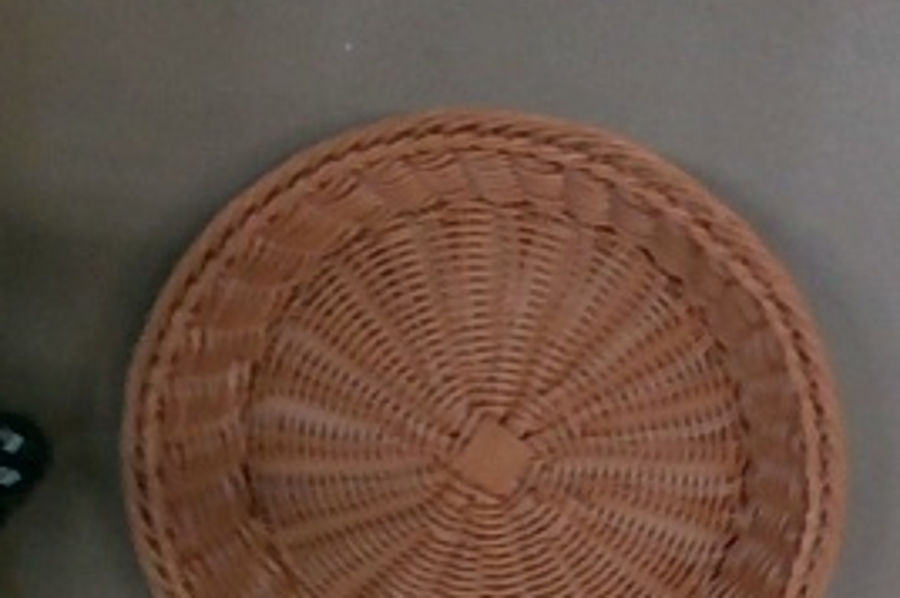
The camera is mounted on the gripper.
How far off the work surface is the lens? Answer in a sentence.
The camera is at 55.9cm.
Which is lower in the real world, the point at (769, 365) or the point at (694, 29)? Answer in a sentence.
It's the point at (694, 29).
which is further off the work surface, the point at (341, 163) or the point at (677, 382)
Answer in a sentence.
The point at (341, 163) is higher.
